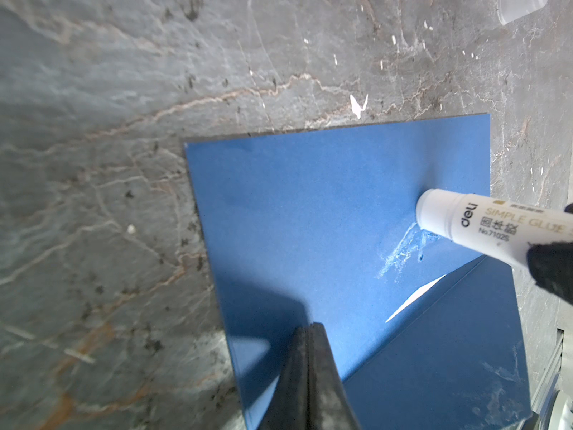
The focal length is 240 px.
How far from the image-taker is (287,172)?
0.289 ft

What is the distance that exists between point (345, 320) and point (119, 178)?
0.322 feet

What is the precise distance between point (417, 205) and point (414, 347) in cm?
7.1

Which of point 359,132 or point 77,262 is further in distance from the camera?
point 359,132

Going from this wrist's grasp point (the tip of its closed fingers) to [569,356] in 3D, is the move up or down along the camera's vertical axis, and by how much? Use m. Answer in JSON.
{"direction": "down", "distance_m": 0.220}

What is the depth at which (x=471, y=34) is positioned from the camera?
0.148 m

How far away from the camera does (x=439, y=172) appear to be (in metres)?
0.141

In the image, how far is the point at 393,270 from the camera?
12.5cm

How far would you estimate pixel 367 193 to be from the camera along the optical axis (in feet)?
0.361

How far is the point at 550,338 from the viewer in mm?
381

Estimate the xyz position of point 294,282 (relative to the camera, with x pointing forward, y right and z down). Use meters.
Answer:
(0.094, 0.003, 0.024)

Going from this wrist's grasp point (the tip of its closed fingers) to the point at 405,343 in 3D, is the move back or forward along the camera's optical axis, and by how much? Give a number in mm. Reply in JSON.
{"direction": "forward", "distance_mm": 30}

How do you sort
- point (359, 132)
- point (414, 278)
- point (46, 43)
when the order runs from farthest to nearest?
point (414, 278), point (359, 132), point (46, 43)

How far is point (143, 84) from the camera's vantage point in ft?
0.212

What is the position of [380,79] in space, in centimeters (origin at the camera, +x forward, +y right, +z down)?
(10.7, 4.5, -6.0)

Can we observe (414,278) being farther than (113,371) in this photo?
Yes

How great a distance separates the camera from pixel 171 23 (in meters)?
0.066

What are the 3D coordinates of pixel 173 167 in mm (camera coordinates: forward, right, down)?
(70, -31, -13)

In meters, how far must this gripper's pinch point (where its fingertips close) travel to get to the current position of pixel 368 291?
0.040

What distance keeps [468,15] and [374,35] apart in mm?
102

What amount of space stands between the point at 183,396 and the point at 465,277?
0.185 meters

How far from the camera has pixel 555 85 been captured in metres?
0.270

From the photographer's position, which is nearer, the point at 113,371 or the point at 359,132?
the point at 113,371

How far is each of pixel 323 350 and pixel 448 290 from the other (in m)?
0.126

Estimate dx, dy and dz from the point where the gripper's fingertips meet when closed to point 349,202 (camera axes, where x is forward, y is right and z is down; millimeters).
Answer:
(9, 20, -52)

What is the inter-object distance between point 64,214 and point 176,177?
0.080 feet

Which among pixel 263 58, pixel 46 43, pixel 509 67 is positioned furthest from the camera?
pixel 509 67
